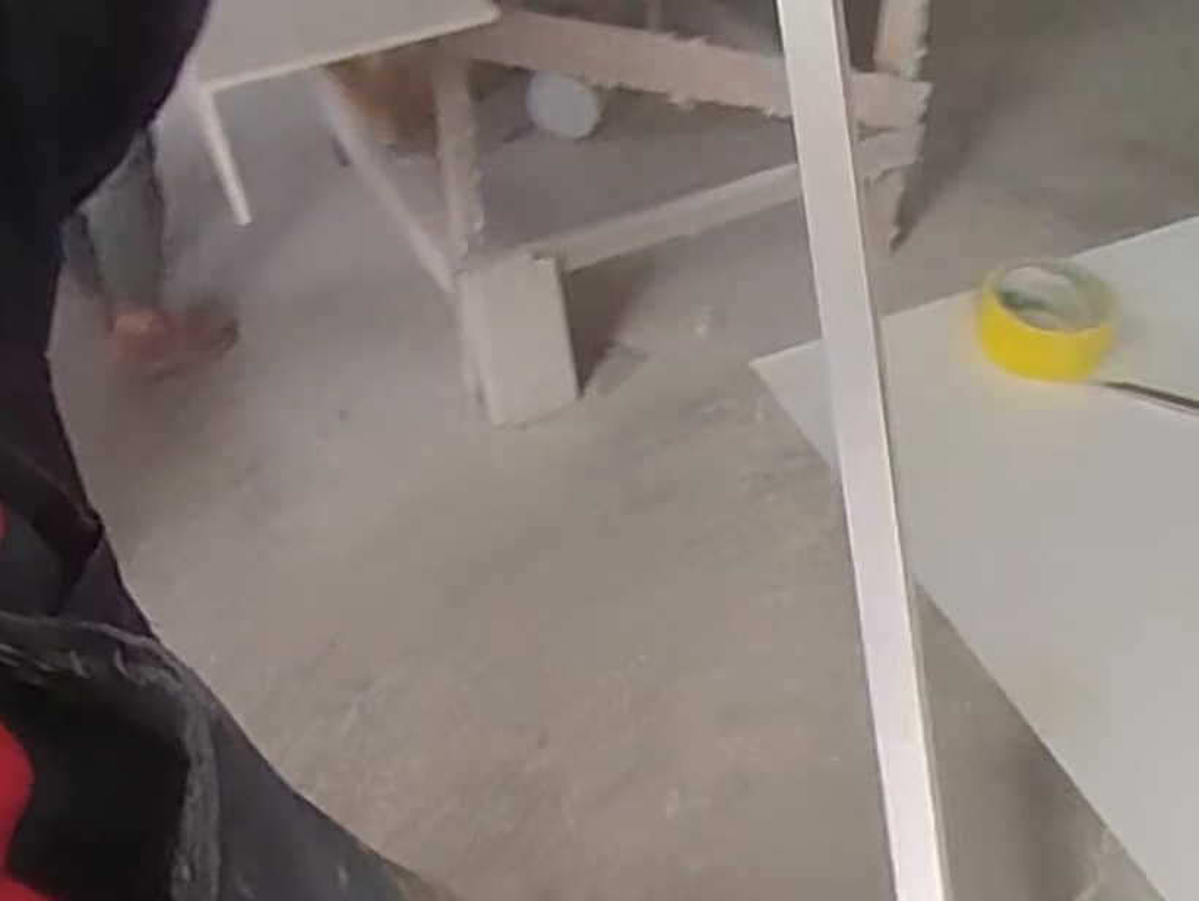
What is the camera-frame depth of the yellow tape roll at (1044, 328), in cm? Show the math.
Edge pixels: (975, 321), (1113, 321)
Physical size across the view ≈ 10.2 cm
Apparent size = 1113 - 975 = 138 px
Focal length ≈ 1140 px
Depth = focal length · physical size / apparent size = 1140 · 10.2 / 138 = 84.3 cm
